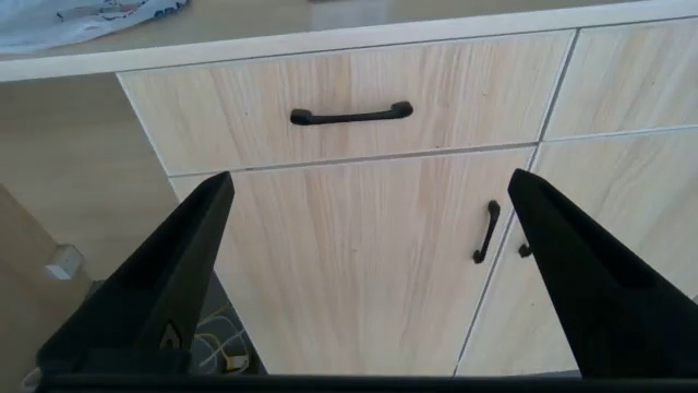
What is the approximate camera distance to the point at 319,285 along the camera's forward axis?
514 mm

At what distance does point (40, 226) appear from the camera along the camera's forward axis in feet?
3.479

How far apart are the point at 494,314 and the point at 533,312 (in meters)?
0.081

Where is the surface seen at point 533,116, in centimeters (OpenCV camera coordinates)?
(17.9, -7.9, 34.0)

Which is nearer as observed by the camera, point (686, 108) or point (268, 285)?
point (686, 108)

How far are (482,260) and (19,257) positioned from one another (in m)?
1.245

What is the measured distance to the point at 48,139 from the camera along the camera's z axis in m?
0.811

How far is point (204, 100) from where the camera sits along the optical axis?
0.289 meters

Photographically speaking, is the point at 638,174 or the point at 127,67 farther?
the point at 638,174

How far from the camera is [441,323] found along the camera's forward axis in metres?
0.654

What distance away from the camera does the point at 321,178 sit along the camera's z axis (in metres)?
0.366

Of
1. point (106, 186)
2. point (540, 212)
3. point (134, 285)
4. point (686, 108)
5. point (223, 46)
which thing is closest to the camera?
point (134, 285)

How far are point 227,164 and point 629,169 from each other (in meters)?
0.458

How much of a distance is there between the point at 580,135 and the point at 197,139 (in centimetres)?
37.9

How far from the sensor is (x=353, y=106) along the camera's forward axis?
309mm

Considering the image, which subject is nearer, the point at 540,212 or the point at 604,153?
the point at 540,212

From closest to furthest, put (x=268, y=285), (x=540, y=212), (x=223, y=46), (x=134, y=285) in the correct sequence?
(x=134, y=285)
(x=540, y=212)
(x=223, y=46)
(x=268, y=285)

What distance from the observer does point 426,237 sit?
0.461m

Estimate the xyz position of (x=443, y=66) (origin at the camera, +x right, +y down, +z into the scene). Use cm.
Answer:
(7.9, -10.9, 29.1)

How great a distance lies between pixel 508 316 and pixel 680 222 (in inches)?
11.79

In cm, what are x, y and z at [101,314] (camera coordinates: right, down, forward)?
(-4.6, 2.2, 6.6)

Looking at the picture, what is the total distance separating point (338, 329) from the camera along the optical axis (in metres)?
0.622

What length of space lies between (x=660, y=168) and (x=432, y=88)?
1.104 ft
